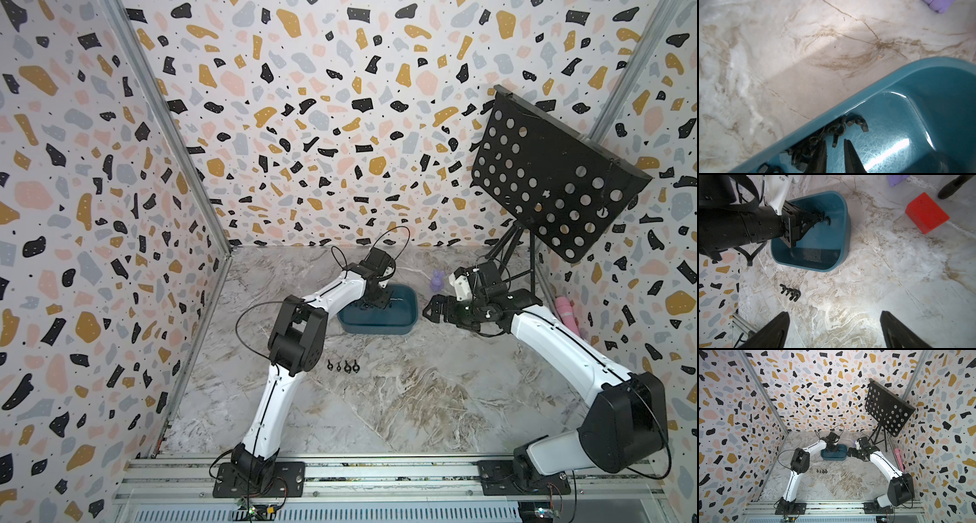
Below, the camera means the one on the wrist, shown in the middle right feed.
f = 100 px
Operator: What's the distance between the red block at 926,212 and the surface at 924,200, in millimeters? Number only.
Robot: 19
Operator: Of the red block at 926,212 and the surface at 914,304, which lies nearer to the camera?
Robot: red block at 926,212
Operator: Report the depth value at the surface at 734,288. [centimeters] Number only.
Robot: 57.4
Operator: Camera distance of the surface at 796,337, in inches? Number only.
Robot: 13.2
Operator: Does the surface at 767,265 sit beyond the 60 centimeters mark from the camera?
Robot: no
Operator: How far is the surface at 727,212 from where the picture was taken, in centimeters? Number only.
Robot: 12.7
